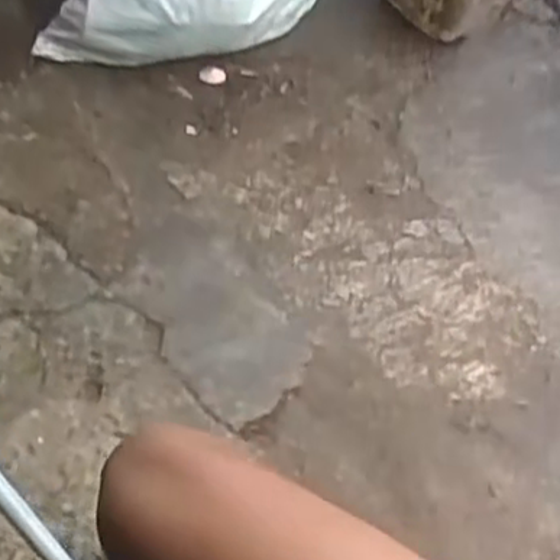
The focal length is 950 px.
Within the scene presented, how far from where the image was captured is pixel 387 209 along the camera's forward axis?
157.2cm

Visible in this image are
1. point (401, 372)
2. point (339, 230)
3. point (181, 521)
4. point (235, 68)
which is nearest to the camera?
point (181, 521)

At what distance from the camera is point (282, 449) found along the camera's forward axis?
1.242m

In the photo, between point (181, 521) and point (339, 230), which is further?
point (339, 230)

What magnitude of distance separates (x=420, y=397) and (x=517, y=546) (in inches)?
9.35

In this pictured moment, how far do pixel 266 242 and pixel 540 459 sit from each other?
20.56 inches

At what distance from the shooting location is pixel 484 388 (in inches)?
53.47

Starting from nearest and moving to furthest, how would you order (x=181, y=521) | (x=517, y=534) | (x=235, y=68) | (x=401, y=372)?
1. (x=181, y=521)
2. (x=517, y=534)
3. (x=401, y=372)
4. (x=235, y=68)

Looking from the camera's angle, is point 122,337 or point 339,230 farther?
point 339,230

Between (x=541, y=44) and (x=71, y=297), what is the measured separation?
1119mm

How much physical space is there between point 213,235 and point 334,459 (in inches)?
17.34

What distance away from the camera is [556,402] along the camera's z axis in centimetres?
137.3

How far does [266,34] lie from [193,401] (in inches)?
31.76

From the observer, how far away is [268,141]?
166.7 cm

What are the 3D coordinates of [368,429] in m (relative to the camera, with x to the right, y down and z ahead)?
(0.120, 0.202, 1.303)

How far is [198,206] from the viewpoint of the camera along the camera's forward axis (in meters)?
1.544

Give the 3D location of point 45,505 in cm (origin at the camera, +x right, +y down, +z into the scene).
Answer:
(-28.5, 27.4, 116.4)

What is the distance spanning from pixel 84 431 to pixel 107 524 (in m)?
0.689

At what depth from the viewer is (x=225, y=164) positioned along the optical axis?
1.606 metres

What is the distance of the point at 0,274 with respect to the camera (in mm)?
1395

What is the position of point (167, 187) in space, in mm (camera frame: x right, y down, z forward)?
(-186, -153, 1549)

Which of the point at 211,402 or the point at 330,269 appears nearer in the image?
the point at 211,402

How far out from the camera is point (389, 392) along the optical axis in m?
1.339
